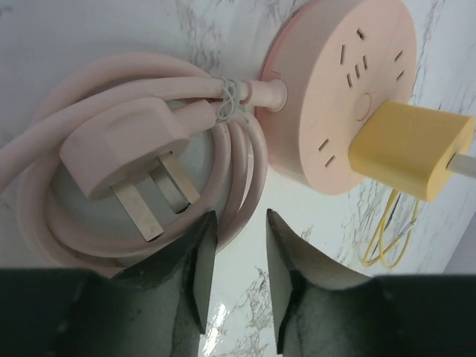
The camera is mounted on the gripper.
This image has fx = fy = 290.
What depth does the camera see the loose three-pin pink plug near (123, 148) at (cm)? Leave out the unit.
8.0
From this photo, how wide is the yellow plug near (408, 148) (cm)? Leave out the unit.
4.1
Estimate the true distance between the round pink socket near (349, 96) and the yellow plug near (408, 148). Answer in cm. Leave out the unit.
3.5
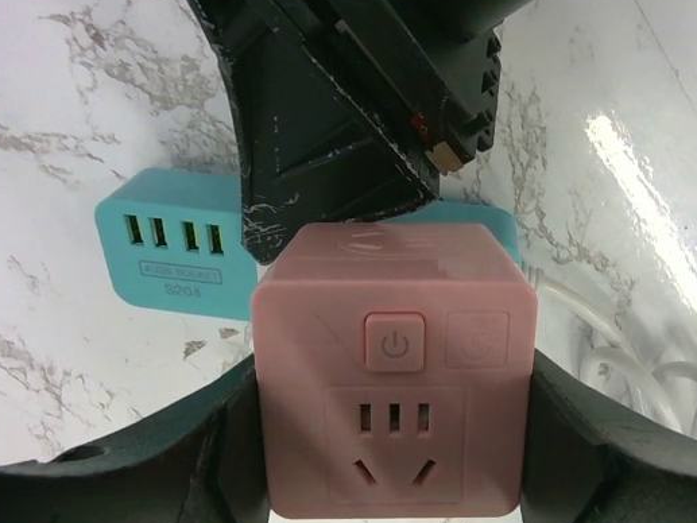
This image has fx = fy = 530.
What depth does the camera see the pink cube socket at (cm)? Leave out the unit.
10.5
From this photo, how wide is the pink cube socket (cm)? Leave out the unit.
5.6
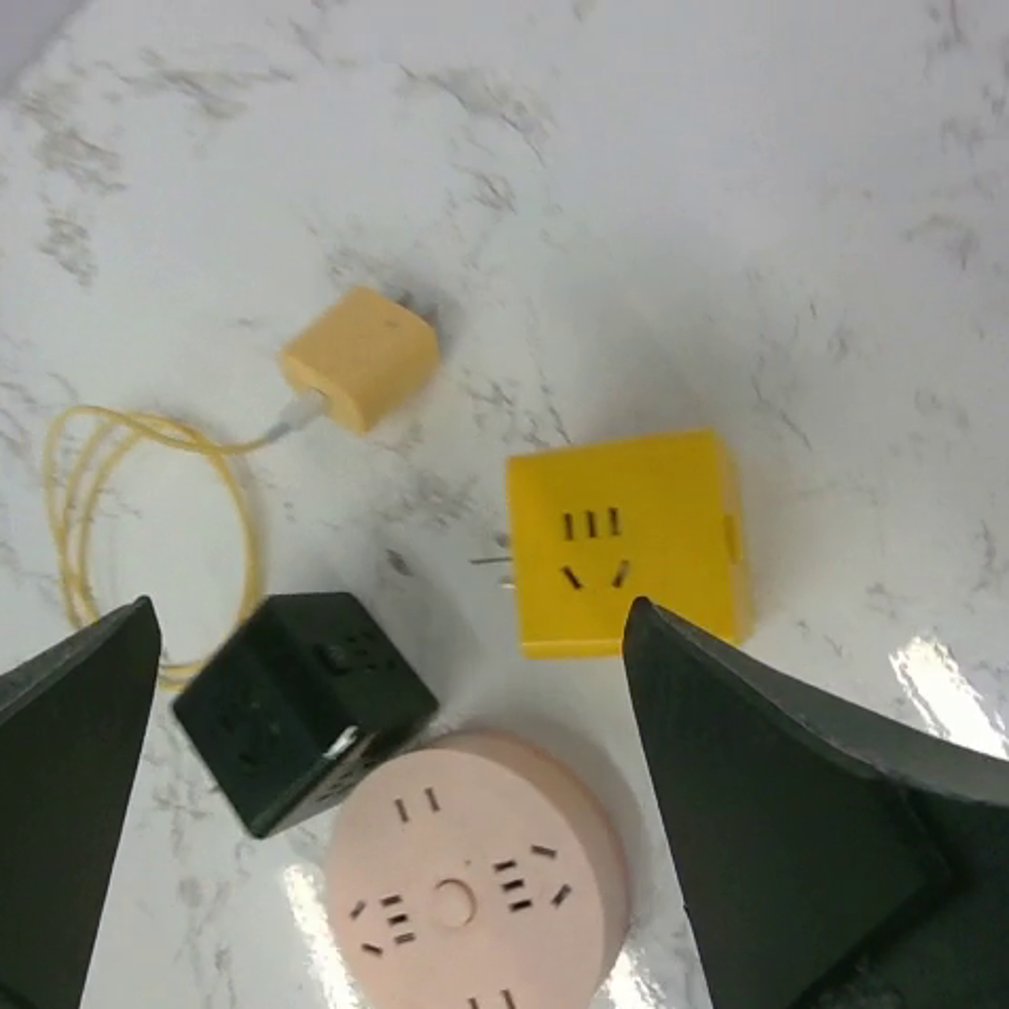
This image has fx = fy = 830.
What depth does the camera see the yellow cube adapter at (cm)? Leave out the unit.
22.1
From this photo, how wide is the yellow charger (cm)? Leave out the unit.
4.8
